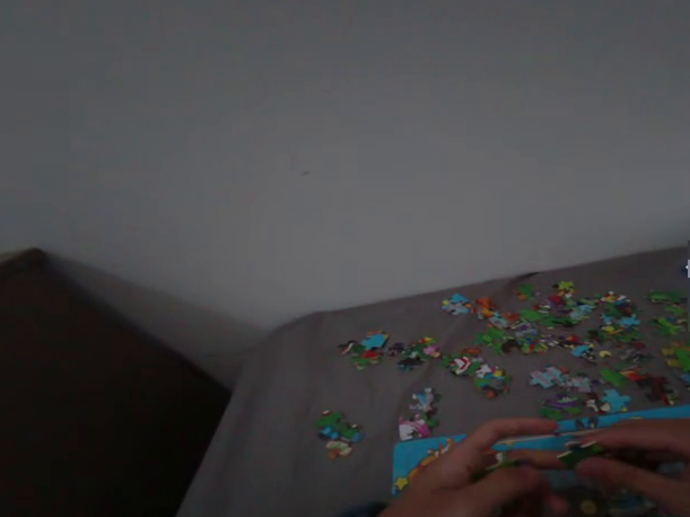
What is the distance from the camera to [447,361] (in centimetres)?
36.1

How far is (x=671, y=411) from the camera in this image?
21.8cm

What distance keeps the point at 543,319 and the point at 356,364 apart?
0.758ft

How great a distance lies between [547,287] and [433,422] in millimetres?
269

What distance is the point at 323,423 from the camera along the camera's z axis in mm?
345

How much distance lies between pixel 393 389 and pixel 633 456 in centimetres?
22.7

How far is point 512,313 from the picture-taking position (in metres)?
0.402

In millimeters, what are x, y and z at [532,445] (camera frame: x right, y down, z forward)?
(146, 200, 238)

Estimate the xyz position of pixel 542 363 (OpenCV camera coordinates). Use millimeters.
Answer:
(196, 139, 314)

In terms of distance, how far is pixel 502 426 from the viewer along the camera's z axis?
0.653 feet

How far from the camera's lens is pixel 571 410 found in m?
0.255

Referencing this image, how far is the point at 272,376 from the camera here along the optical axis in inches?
17.57

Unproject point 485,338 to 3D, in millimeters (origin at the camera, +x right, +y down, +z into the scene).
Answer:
(157, 119, 376)

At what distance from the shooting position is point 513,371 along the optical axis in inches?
12.57

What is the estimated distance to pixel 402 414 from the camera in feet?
1.050

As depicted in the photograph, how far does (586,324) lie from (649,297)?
9.1 cm
